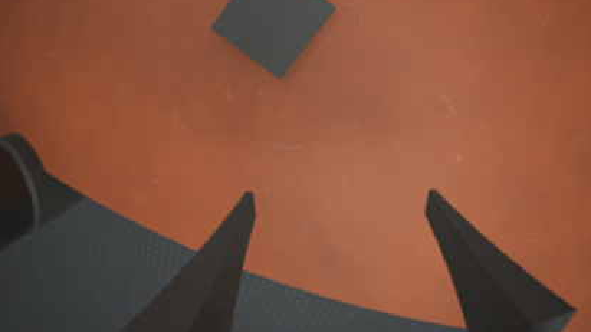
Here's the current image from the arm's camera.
Looking at this photo, would you say the point at (350, 329) is nearer to the camera than the tile @ (272, 17)? Return a boolean.
False
Can you see whether the point at (253, 285) or the point at (406, 56) is farther from the camera?
point at (253, 285)
Is the point at (196, 7) at a shallower depth than the point at (330, 220)? Return a boolean.
True
Tell me the distance between the camera and the point at (266, 108). [cm] Number only.
16.5
The point at (350, 269) is how far from the camera in cm? Number only.
19.3
How distant is the tile @ (272, 17) from the point at (266, 108) in cm? Number only.
4.8
